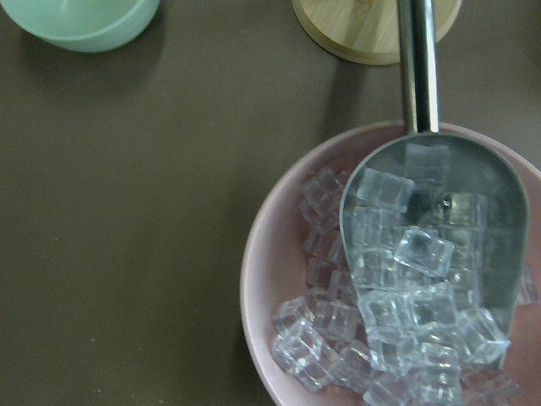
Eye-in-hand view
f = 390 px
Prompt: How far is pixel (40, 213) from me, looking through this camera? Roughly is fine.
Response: Approx. 338 mm.

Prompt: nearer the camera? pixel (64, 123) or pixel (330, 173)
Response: Pixel (330, 173).

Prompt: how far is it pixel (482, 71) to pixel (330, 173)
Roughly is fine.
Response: Approx. 185 mm.

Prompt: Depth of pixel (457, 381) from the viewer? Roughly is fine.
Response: Approx. 214 mm.

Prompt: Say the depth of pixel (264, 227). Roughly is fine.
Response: Approx. 231 mm.

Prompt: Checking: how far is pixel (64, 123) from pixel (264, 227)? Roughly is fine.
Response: Approx. 231 mm.

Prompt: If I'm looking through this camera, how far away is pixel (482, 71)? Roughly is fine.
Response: Approx. 334 mm.

